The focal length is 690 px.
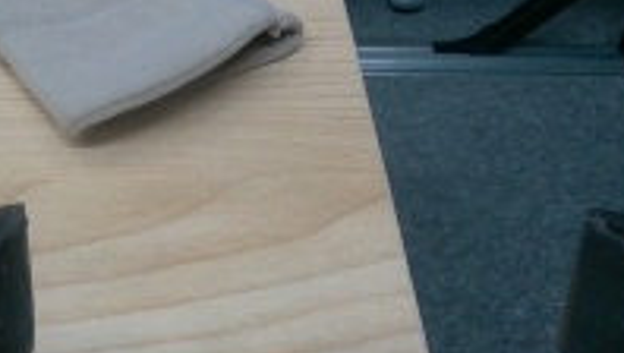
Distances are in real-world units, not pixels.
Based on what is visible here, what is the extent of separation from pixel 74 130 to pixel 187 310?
63mm

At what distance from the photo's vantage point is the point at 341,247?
0.533 feet

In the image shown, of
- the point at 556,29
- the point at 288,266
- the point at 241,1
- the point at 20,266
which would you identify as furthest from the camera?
the point at 556,29

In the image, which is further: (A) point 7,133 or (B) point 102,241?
(A) point 7,133

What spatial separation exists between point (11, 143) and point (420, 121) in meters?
1.068

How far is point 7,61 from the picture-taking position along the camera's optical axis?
0.200m

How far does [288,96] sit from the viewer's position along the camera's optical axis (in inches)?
8.11

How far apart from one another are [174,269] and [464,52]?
1.287 m

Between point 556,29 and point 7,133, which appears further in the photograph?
point 556,29

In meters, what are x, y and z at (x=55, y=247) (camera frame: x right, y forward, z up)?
(-0.061, 0.156, -0.017)

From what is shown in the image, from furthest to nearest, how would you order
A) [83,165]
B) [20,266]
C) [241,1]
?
[241,1], [83,165], [20,266]

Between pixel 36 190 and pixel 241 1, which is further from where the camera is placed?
pixel 241 1

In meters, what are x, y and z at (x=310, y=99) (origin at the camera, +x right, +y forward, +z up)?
(-0.001, 0.206, 0.023)

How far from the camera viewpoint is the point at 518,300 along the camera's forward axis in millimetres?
943

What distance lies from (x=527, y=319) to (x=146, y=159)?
0.829 m

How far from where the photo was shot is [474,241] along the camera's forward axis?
1016 millimetres

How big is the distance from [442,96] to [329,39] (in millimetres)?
1071

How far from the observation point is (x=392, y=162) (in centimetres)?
113.0

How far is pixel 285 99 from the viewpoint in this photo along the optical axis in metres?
0.205

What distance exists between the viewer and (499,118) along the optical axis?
123.1cm

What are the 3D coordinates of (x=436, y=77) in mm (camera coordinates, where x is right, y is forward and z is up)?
(224, 1312, 181)

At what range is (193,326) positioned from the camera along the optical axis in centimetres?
14.3
